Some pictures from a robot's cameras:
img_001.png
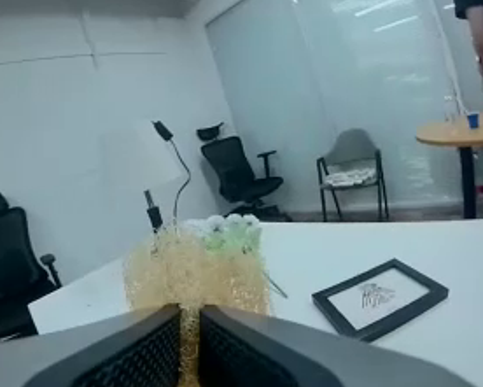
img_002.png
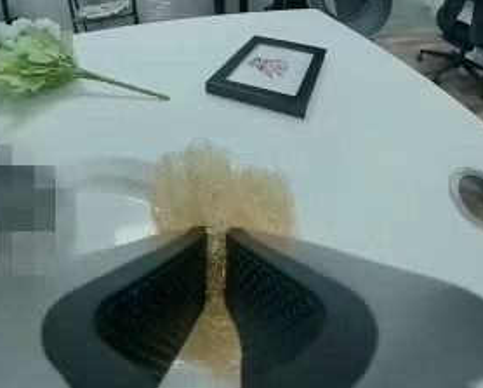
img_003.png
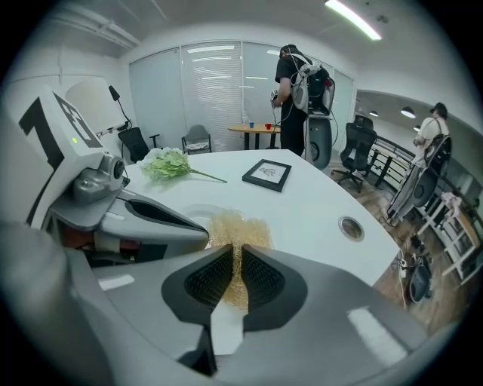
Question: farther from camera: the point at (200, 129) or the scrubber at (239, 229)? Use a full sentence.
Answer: Checking the point at (200, 129) against the scrubber at (239, 229), the farther from the camera turns out to be the point at (200, 129).

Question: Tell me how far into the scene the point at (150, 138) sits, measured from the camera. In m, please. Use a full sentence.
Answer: The point at (150, 138) lies at roughly 1.87 metres from the camera.

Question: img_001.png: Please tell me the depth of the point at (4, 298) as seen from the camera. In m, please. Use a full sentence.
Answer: Looking through the camera, the point at (4, 298) is about 1.24 metres away.

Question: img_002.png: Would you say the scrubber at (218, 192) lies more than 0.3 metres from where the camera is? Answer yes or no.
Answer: No.

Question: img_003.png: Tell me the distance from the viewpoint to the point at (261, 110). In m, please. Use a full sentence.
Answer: The camera is separated from the point at (261, 110) by 1.90 metres.

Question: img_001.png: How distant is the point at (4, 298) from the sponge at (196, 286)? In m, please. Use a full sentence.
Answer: A string stretched from the sponge at (196, 286) to the point at (4, 298) would measure 1.97 metres.

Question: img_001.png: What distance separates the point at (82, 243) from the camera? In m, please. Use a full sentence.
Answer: The depth of the point at (82, 243) is 1.87 metres.

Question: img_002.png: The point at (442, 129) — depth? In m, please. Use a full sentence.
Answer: Looking through the camera, the point at (442, 129) is about 0.24 metres away.

